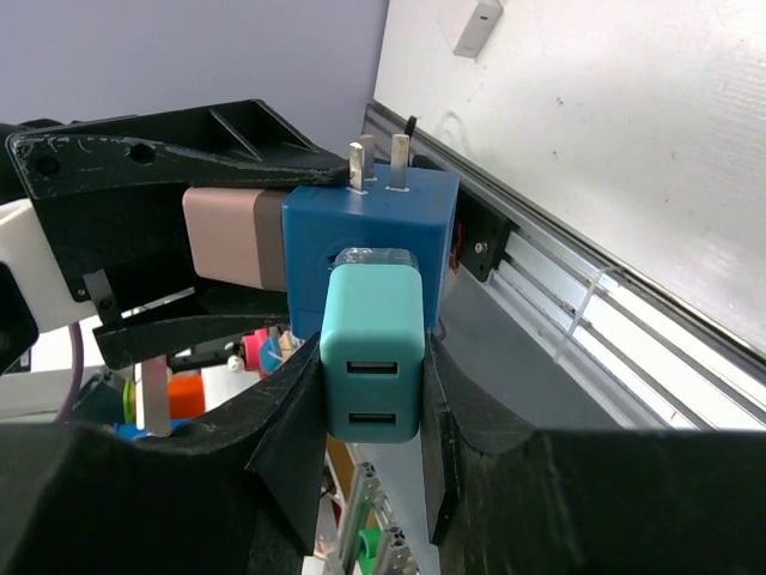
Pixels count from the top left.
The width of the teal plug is 2.5 centimetres.
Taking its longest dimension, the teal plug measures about 5.5 centimetres.
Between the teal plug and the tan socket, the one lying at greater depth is the tan socket.
